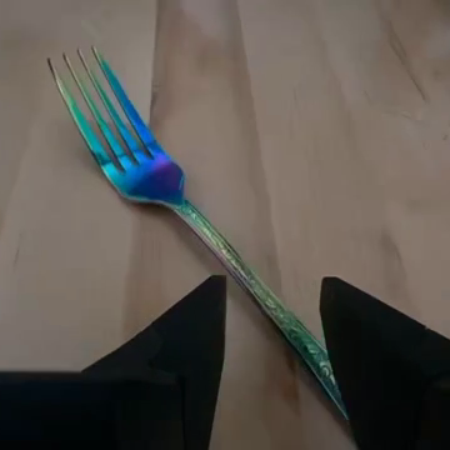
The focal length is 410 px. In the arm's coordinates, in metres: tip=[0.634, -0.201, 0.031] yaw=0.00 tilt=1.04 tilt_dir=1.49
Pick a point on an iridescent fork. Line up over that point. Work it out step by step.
Iridescent fork: at (169, 189)
Spot straight below the gripper: (272, 320)
Error right in the image ≈ -0.035 m
Error up in the image ≈ 0.043 m
Image right, in the arm's axes = (cos(yaw), sin(yaw)) = (cos(0.00), sin(0.00)) = (1.000, 0.000)
Image up, in the arm's axes = (-sin(yaw), cos(yaw)) = (0.000, 1.000)
Move = error right · image right + error up · image up = -0.035 · (1.000, 0.000) + 0.043 · (0.000, 1.000) = (-0.035, 0.043) m
New position = tip + move = (0.634, -0.201) + (-0.035, 0.043) = (0.599, -0.158) m
Length of the move = √((-0.035)² + 0.043²) = 0.055 m
Lined up already (within 0.02 m)? 0.055 ≥ 0.02, so no
